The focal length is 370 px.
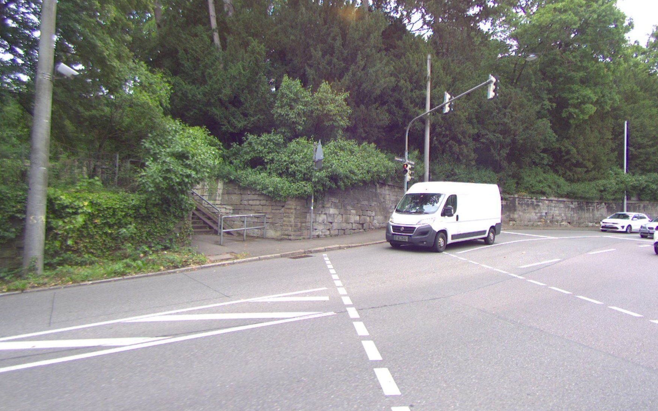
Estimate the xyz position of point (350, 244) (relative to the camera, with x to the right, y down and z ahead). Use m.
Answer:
(0.77, 1.38, 13.35)

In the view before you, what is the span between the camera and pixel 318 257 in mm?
10713

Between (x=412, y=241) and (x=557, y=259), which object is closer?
(x=557, y=259)

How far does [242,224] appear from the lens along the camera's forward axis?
42.8 ft

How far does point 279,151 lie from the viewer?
1679 centimetres

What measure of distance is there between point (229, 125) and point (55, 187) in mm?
7936

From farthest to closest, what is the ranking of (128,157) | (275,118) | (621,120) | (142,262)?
1. (621,120)
2. (275,118)
3. (128,157)
4. (142,262)

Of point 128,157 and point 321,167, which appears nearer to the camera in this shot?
point 128,157

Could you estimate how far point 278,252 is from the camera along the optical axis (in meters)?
11.3

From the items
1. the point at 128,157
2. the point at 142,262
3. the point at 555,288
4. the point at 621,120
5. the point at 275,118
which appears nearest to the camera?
the point at 555,288

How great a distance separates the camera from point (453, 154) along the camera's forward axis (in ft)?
80.2

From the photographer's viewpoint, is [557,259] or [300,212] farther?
[300,212]

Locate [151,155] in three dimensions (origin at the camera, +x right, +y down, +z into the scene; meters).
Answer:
(-5.53, -1.50, 11.51)

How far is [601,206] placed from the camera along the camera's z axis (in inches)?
1241

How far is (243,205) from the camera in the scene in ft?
48.5

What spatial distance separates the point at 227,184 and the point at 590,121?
32249mm

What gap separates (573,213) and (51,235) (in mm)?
34051

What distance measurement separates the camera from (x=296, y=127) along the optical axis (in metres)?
16.2

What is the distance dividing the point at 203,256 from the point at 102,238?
2.55 metres

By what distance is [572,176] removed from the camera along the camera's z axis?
30779mm

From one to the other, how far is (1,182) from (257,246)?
22.1 ft

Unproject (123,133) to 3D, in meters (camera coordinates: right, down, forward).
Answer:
(-6.30, -2.13, 11.28)

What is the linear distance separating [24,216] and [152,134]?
15.1 ft
